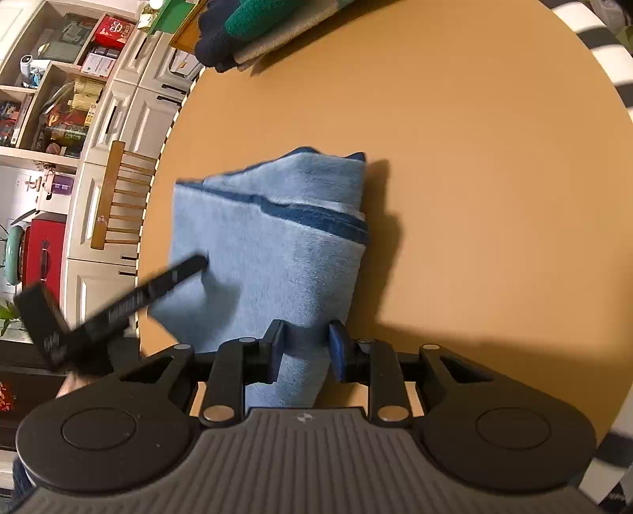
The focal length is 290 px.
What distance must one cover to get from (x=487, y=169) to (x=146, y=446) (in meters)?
0.156

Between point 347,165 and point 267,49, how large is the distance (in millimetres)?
229

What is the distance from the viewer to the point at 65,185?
37.68 inches

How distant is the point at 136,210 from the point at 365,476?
4.369ft

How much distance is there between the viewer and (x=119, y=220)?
1067 millimetres

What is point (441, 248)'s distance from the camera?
13.2cm

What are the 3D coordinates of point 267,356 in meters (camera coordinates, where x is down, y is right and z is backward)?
(0.031, -0.013, -0.095)

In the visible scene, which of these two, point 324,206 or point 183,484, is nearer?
point 183,484

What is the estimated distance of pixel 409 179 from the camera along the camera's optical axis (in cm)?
14.6

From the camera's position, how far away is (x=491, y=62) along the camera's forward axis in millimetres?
105

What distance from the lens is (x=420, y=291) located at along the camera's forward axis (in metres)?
0.139

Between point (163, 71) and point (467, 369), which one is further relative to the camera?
point (163, 71)

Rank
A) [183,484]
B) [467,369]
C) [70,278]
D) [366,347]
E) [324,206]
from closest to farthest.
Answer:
[183,484] → [467,369] → [366,347] → [324,206] → [70,278]

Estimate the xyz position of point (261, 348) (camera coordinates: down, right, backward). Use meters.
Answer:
(0.029, -0.015, -0.098)

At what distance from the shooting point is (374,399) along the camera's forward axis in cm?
6.3

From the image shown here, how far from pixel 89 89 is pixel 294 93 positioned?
1429 millimetres

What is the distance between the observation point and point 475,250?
4.71 inches

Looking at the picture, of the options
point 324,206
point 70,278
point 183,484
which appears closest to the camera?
point 183,484

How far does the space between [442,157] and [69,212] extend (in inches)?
55.57

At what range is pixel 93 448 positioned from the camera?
0.124ft

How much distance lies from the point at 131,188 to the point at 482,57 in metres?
1.311

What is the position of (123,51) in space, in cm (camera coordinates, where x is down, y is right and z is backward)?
(-103.4, -89.5, -95.0)

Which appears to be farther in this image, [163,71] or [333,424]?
[163,71]
